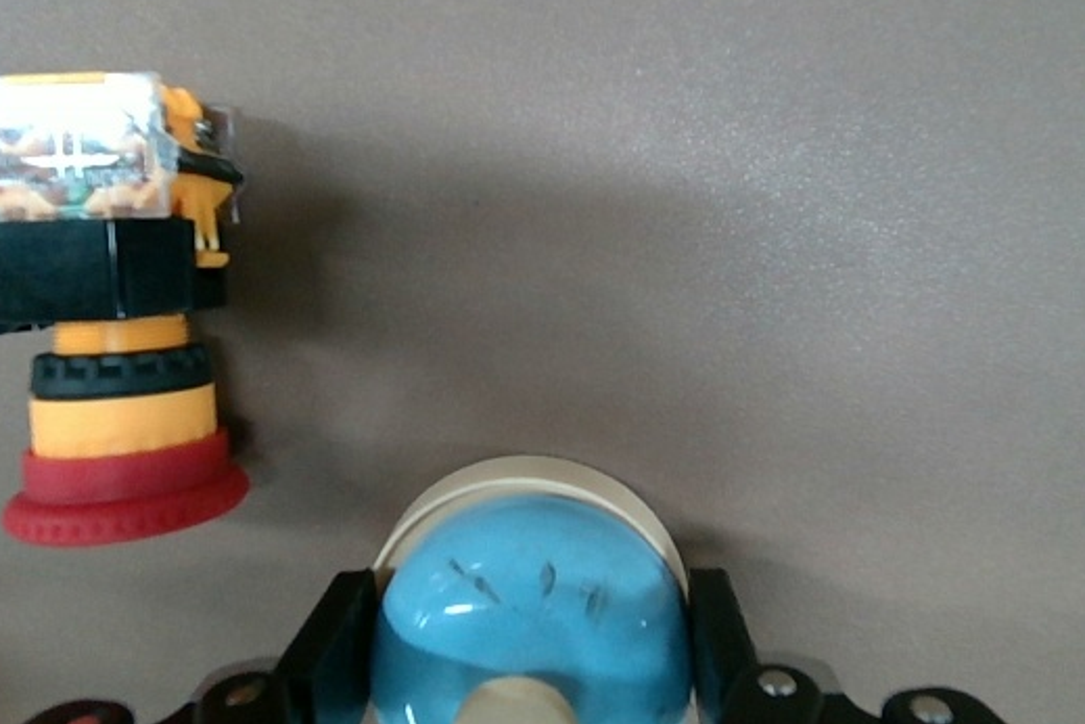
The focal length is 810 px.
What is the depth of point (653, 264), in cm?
15.5
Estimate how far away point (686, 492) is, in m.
0.160
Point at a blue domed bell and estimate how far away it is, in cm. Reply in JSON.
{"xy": [529, 632], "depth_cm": 12.7}
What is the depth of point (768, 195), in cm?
15.3
